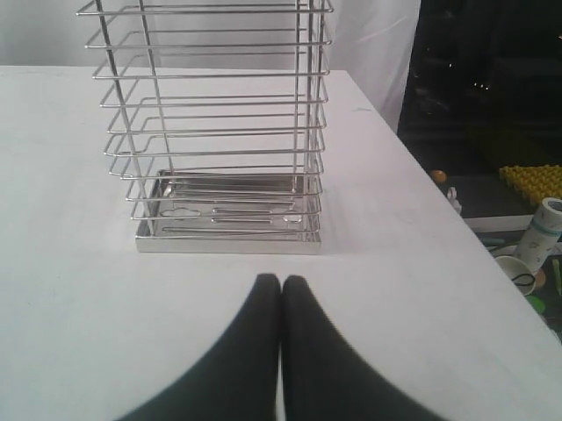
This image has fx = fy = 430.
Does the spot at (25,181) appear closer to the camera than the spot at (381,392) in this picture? No.
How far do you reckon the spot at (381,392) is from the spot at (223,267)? ~30.1 centimeters.
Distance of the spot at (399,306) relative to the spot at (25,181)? ~36.7 centimeters.
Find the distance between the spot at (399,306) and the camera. ~33.2 centimeters.
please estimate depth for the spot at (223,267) ~35.4 centimeters.
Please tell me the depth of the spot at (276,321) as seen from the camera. ~8.9 centimeters.
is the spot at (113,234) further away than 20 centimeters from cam Yes.
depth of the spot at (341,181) ~47.0 centimeters.
